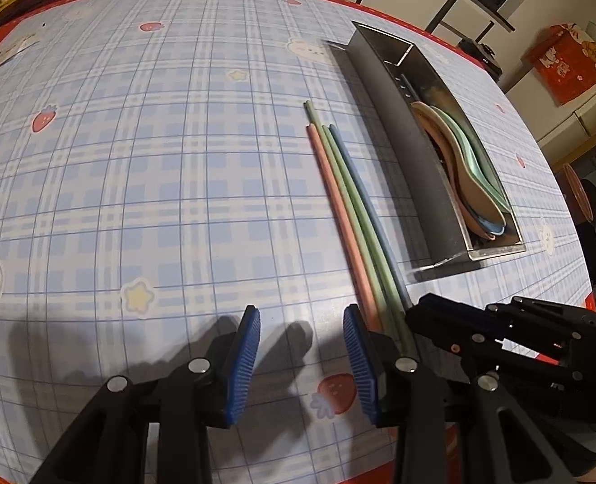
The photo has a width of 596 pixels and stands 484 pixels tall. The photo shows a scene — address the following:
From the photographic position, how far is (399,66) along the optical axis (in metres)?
0.300

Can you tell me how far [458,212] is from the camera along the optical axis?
0.161 m

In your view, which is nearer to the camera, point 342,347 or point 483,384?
point 483,384

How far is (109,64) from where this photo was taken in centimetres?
17.1

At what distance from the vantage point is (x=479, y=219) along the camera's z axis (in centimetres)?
19.1

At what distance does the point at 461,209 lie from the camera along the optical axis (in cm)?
20.2

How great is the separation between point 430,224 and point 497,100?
50.5cm

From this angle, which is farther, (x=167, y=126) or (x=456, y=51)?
(x=456, y=51)

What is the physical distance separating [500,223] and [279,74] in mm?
228

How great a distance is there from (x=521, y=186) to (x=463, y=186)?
0.725 ft

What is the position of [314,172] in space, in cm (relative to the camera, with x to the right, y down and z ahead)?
(1.1, -4.8, 18.6)

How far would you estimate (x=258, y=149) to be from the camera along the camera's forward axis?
0.180m

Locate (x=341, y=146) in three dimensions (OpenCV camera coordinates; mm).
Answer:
(32, -71, 197)

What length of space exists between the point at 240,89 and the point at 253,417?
227mm

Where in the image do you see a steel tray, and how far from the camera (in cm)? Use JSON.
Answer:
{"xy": [416, 172], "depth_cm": 19.8}

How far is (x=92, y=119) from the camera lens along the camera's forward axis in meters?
0.149

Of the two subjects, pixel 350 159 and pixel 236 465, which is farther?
pixel 350 159

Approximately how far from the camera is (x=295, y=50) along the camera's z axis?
0.244m
